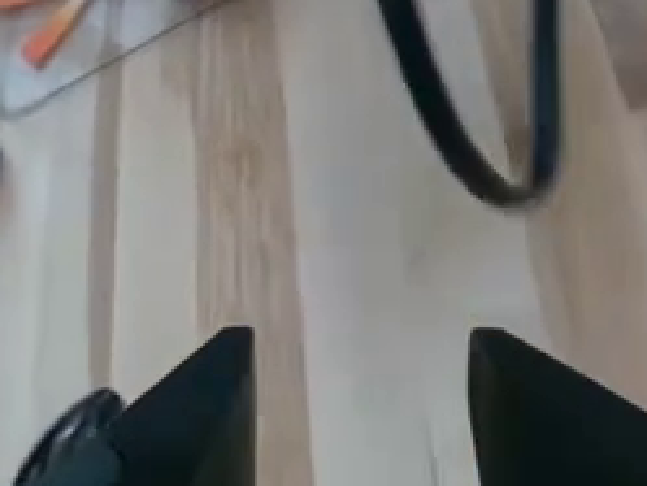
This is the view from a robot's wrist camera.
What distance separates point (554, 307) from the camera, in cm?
28.1 centimetres or so.
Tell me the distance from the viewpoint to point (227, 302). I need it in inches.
The depth is 13.3 inches.
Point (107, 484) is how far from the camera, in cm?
Around 6.6 centimetres.
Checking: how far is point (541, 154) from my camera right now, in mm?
Somewhere near 304 millimetres.
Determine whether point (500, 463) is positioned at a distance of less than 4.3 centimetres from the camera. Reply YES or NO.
NO
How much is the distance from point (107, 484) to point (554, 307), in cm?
roughly 23.4 centimetres
